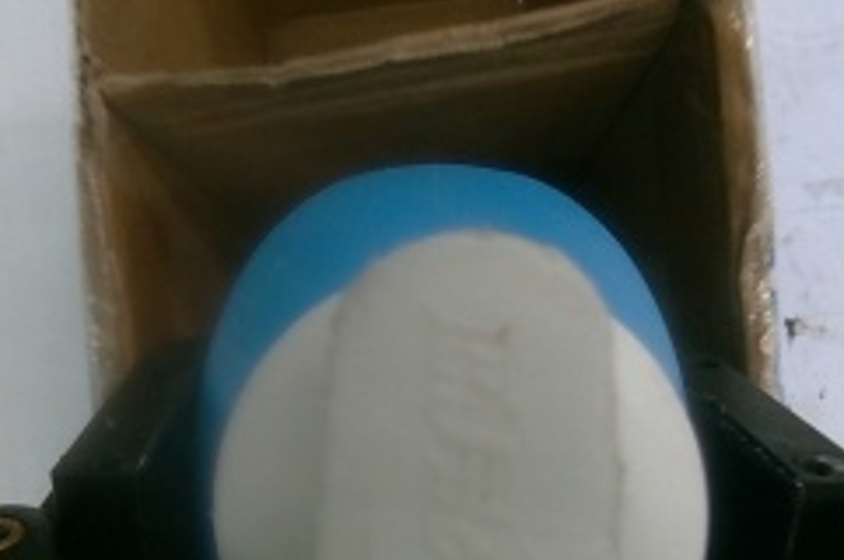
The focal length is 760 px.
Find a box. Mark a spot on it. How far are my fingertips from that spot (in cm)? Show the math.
Where the fingertips would meet: at (412, 418), depth ≈ 11.4 cm
Box: at (607, 64), depth ≈ 12.5 cm
Forward = object depth - fingertip depth = 12.5 - 11.4 = 1.1 cm
Right of the fingertips ≈ 3.3 cm
Down from the fingertips ≈ -5.7 cm
Total distance = √(forward² + right² + down²) = √(1.1² + 3.3² + (-5.7)²) = 6.7 cm
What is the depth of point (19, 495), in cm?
30.2
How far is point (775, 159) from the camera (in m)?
0.26
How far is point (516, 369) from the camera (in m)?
0.07
